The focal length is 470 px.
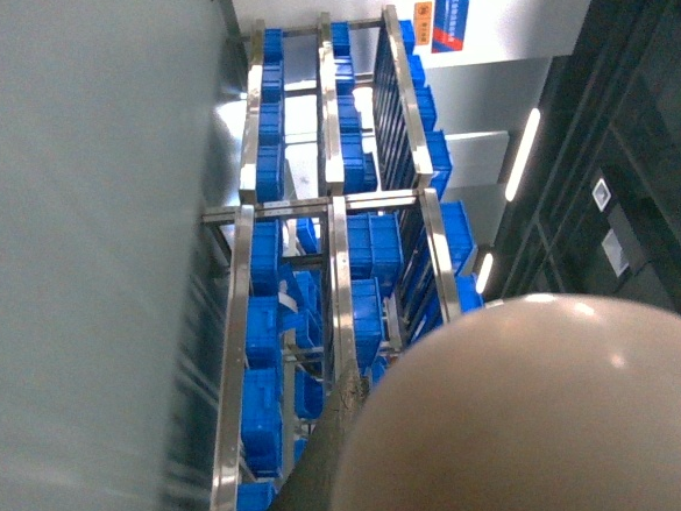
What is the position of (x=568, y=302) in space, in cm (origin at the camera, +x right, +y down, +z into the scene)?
(3.9, 0.8, 7.9)

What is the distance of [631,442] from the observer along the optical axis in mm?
61

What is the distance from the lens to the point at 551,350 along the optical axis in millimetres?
72

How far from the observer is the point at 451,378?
7.4 centimetres

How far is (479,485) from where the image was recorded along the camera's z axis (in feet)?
0.20

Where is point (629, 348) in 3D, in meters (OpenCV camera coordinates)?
(0.044, 0.014, 0.070)

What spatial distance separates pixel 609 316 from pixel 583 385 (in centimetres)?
1.5

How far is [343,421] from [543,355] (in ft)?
0.14

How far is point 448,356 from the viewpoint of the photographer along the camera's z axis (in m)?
0.08

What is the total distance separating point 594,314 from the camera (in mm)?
76

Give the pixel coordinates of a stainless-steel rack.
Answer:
[333, 269]

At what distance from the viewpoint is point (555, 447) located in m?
0.06

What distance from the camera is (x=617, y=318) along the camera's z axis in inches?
2.93
